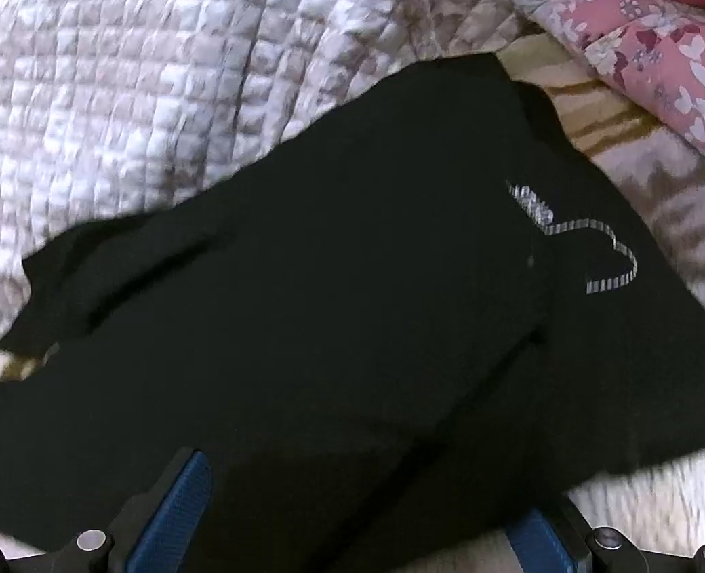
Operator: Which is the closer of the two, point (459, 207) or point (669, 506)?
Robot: point (669, 506)
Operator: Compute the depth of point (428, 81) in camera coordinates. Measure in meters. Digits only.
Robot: 0.273
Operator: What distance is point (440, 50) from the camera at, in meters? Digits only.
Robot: 0.371
